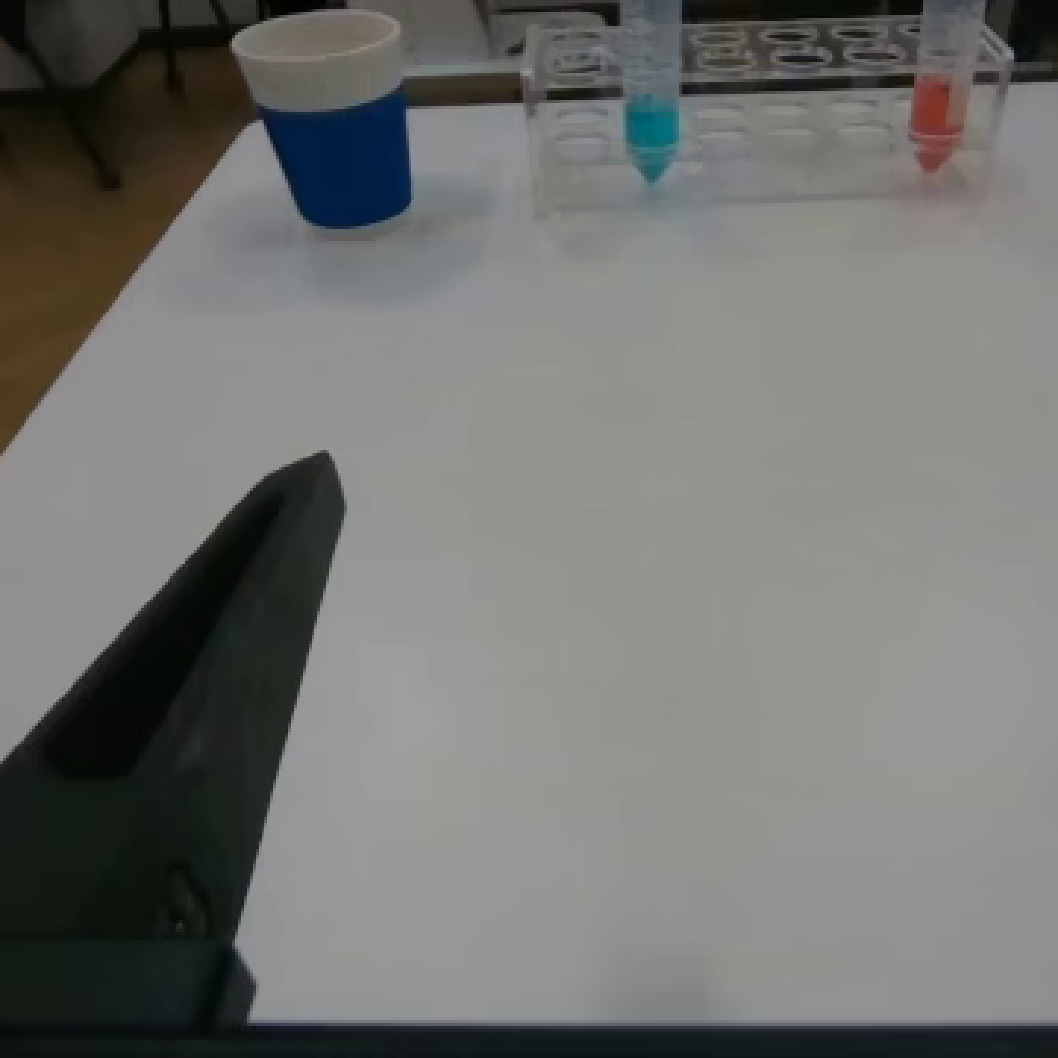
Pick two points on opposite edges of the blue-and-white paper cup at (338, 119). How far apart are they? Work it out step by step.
Real span ~ 6.4 cm
Edge pixels: (265, 124), (402, 115)
Span in pixels = sqrt((402 - 265)**2 + (124 - 115)**2) = 137 px
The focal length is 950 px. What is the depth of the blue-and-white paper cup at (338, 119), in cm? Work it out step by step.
Distance from the camera = focal length * real span / span in pixels = 950 * 6.4 / 137 = 44.4 cm
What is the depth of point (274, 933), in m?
0.229
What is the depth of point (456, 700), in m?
0.277
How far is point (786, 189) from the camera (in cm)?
50.9
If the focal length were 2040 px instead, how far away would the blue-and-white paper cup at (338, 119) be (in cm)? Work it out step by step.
Distance from the camera = focal length * real span / span in pixels = 2040 * 6.4 / 137 = 95.3 cm
